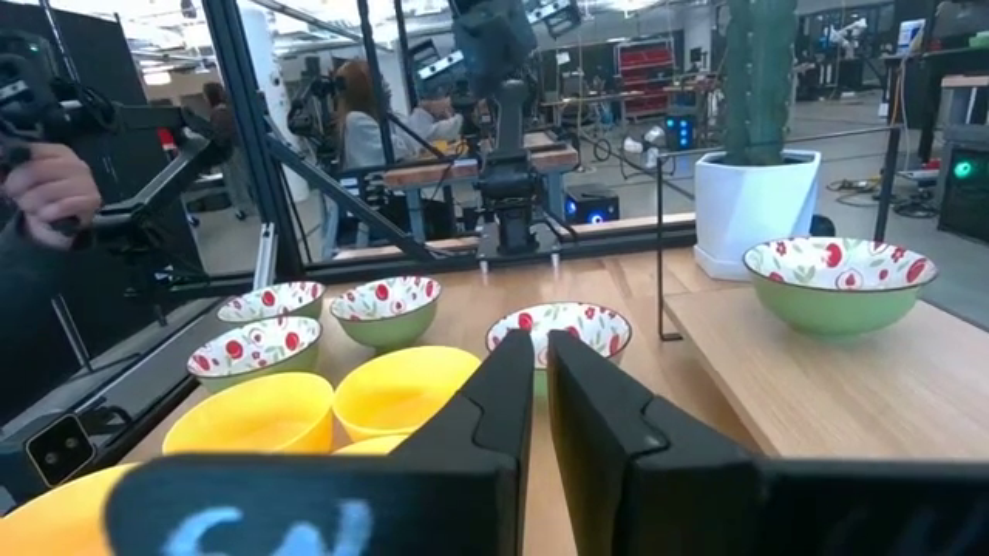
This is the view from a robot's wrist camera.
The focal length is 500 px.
Operator: If a person carried the yellow mini bowl at [53, 525] to the red-flowered bowl at [584, 318], would they be moving it farther from the camera or closer to the camera?
Robot: Farther
Operator: Answer left or right: which side of the red-flowered bowl at [584, 318] is the hand on in the photo?
Robot: Left
Operator: Need to move the gripper away from the red-floral bowl at [836, 275] — which way sideways should it go?
Robot: Left
Operator: I need the yellow mini bowl at [53, 525] at the red-floral bowl at [836, 275]. Do I move it left or right in the picture?
Robot: Right
